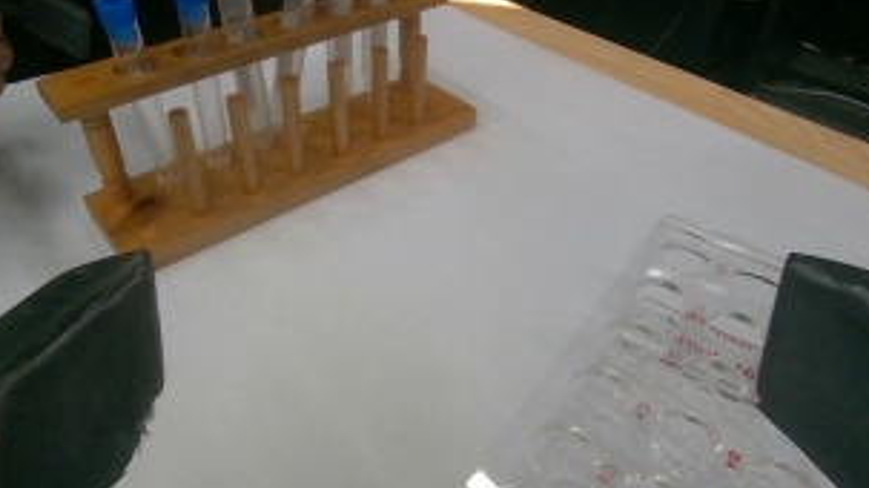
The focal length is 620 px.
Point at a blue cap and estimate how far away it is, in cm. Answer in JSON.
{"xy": [116, 1], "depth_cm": 28.1}
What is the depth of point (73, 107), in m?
0.280
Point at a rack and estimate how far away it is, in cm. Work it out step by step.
Location: (348, 139)
Opposite edges: (99, 171), (428, 81)
Apparent size = sqrt((428 - 99)**2 + (171 - 81)**2) = 341 px
Real size ~ 19.5 cm
Depth = focal length * real size / apparent size = 620 * 19.5 / 341 = 35.5 cm
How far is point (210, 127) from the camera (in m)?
0.347
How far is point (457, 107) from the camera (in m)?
0.415
